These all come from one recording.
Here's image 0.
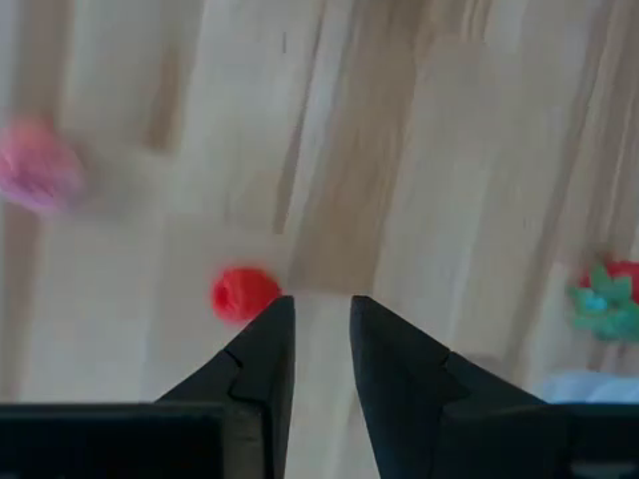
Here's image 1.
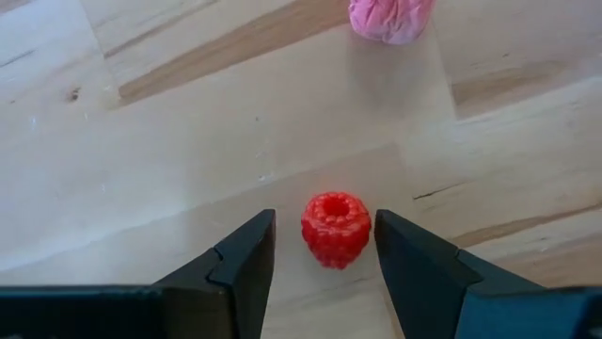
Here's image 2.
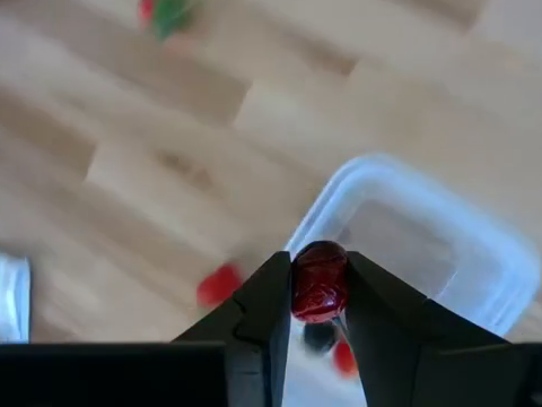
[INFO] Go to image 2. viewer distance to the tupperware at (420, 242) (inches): 9.5
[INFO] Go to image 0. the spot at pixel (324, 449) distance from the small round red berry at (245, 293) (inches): 3.3
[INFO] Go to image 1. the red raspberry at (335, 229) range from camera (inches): 3.9
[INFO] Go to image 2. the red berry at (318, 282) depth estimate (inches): 3.7
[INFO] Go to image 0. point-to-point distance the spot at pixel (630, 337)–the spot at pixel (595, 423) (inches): 9.1
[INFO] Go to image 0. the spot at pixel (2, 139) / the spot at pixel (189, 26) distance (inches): 3.1
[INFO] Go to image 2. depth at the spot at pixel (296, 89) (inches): 10.2
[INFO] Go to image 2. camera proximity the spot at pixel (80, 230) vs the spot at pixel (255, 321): spot at pixel (255, 321)
